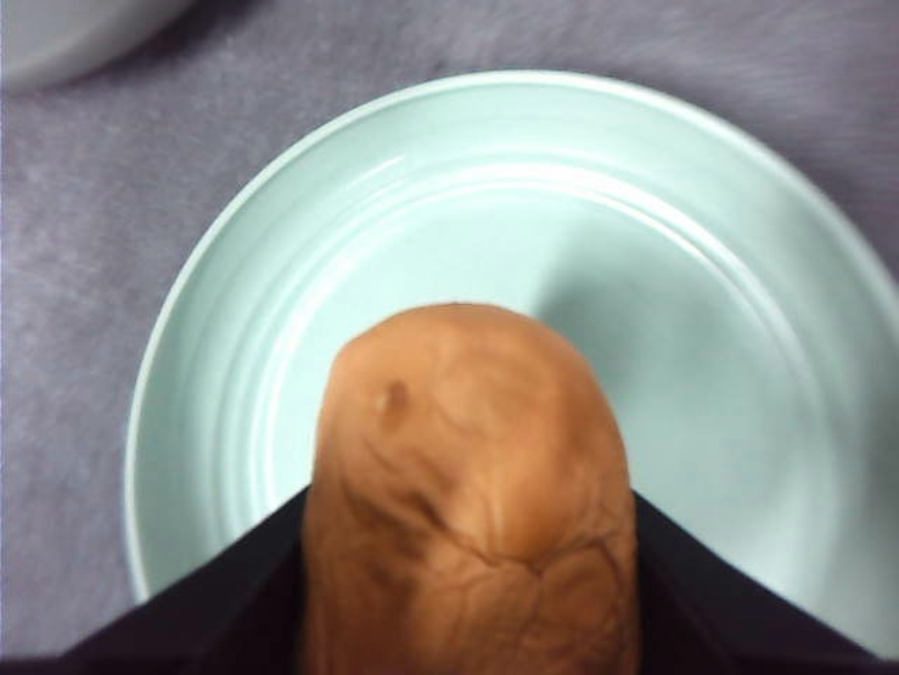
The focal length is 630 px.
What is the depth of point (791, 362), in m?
0.152
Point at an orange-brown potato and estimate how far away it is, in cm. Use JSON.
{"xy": [469, 537], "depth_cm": 8.0}
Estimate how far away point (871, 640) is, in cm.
13.9
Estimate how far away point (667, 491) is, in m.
0.159
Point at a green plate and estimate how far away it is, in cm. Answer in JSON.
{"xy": [592, 204], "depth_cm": 16.9}
